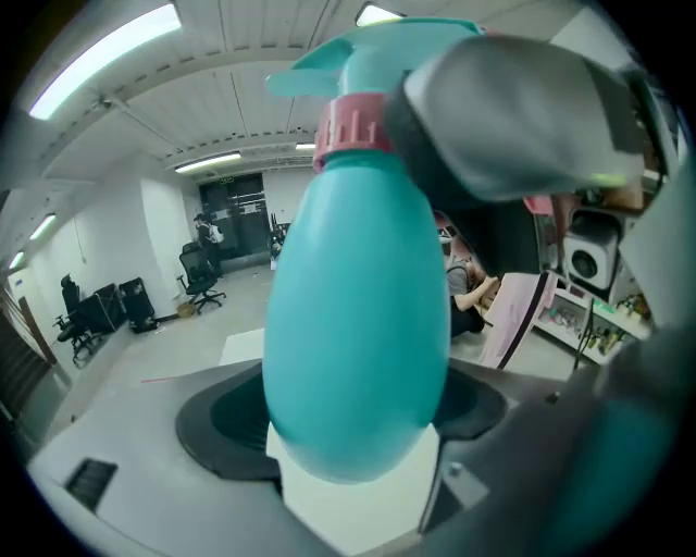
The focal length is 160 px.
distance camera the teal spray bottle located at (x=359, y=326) approx. 7.8 cm
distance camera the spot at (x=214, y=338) approx. 170.7 cm
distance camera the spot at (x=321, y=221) approx. 9.9 cm
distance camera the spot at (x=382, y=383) approx. 7.9 cm
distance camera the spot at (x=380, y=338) approx. 7.8 cm
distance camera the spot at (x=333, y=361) approx. 7.9 cm
